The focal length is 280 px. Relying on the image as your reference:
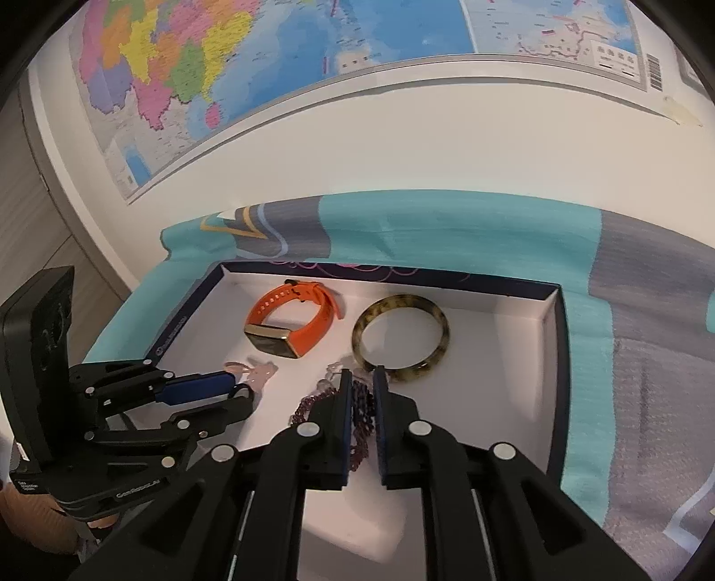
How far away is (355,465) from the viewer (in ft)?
0.41

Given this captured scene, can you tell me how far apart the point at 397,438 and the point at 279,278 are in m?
0.19

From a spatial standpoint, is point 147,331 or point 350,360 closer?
point 350,360

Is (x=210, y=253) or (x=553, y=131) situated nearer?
(x=553, y=131)

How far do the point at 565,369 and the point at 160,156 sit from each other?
54.8cm

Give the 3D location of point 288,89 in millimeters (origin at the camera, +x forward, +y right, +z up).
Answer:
(182, -63, 197)

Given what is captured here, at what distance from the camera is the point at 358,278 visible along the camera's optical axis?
0.19m

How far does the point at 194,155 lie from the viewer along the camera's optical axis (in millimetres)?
284

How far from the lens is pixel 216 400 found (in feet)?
0.58

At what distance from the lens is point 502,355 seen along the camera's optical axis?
0.14m

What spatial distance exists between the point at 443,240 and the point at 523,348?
114 millimetres

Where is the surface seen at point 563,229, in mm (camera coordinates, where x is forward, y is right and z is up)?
(157, 154, 60)

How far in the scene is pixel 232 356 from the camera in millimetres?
203

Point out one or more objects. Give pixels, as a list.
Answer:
- purple bracelet (361, 424)
- map (268, 67)

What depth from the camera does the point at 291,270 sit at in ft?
0.72

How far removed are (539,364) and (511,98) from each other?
0.18 m

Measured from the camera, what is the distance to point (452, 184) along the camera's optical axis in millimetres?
199
